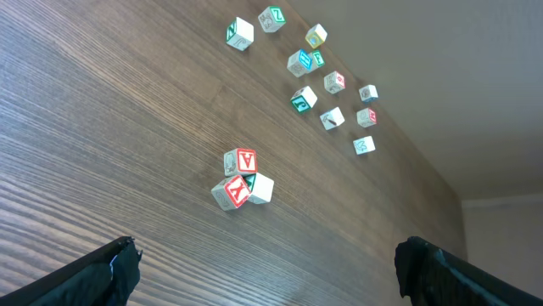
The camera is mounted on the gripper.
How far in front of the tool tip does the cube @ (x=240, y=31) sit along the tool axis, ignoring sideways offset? 14.1 in
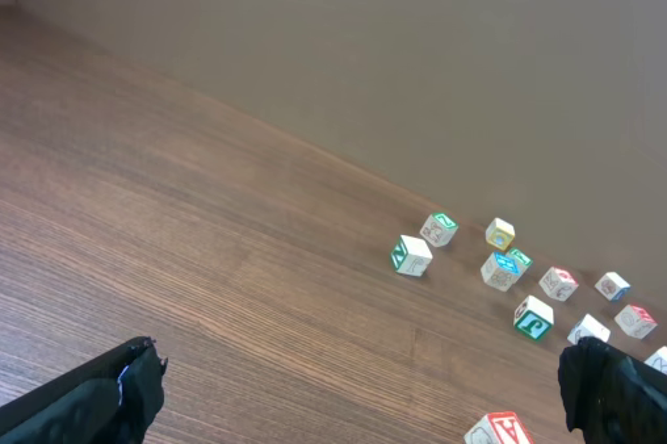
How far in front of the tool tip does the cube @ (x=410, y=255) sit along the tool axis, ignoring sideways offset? 11.6 in
